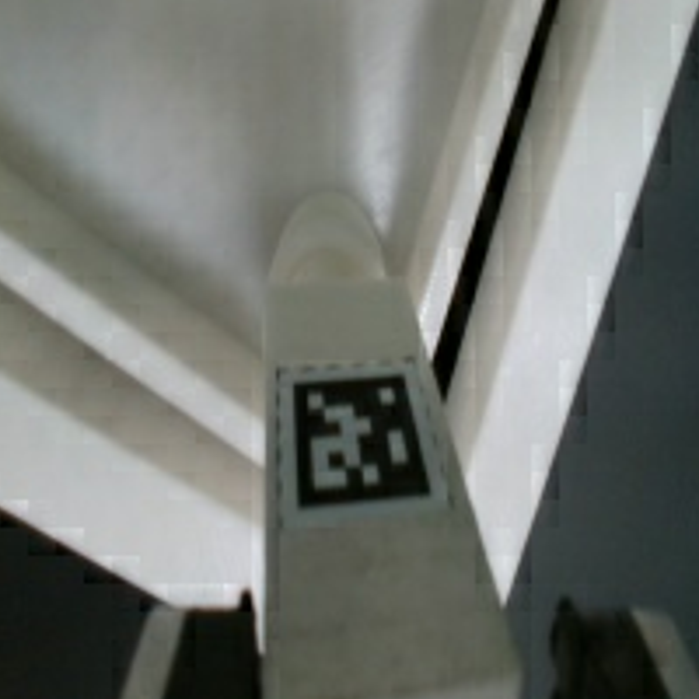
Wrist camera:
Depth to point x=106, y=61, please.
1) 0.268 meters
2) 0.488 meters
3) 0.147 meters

3)

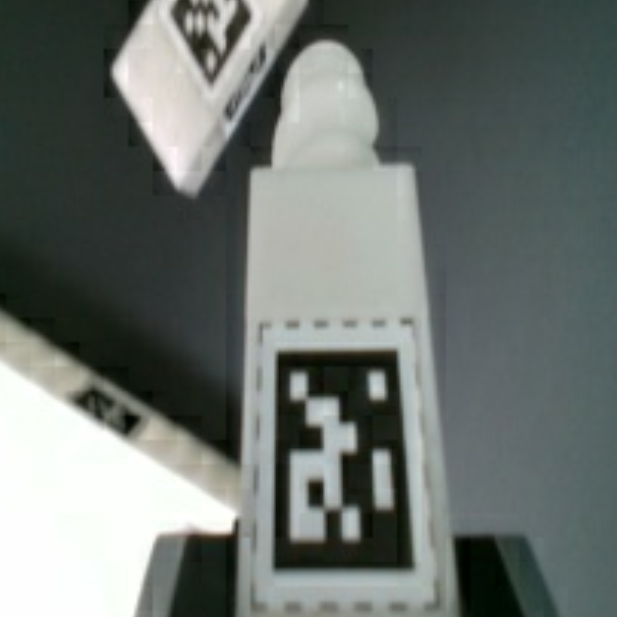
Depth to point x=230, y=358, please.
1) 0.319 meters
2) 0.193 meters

2)

